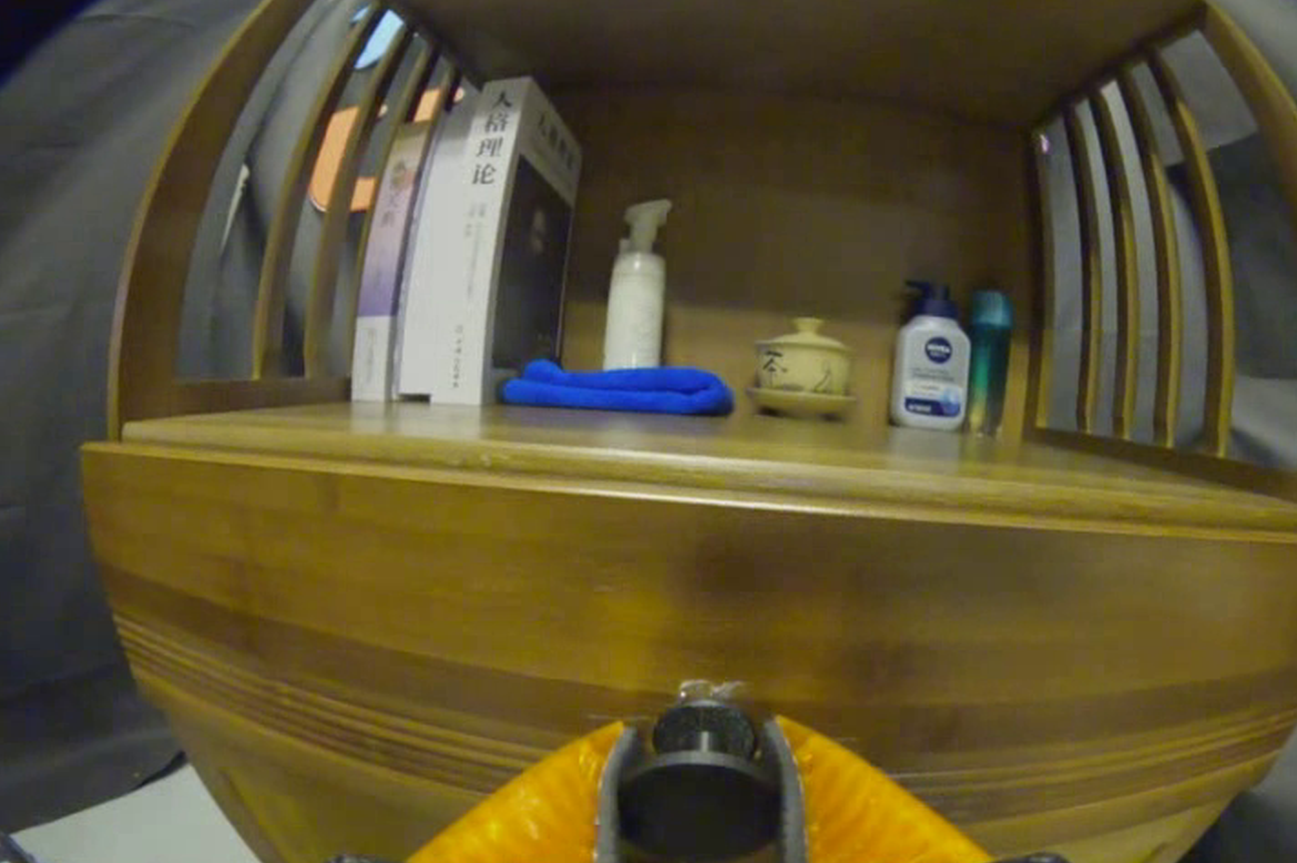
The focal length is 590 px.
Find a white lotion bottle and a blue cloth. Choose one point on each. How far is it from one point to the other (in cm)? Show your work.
White lotion bottle: pixel (931, 363), depth ~ 43.3 cm
Blue cloth: pixel (618, 388), depth ~ 34.6 cm
Offset across the image ~ 23.6 cm
Depth offset = 43.3 - 34.6 = 8.7 cm
Distance = sqrt(offset across the image**2 + depth offset**2) = sqrt(23.6**2 + 8.7**2) = 25.2 cm
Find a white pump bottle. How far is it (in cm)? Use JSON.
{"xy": [636, 290], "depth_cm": 41.9}
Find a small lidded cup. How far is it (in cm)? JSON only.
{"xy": [804, 363], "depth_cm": 39.8}
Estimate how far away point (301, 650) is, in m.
0.155
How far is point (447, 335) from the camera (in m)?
0.325
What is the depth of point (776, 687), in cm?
14.7
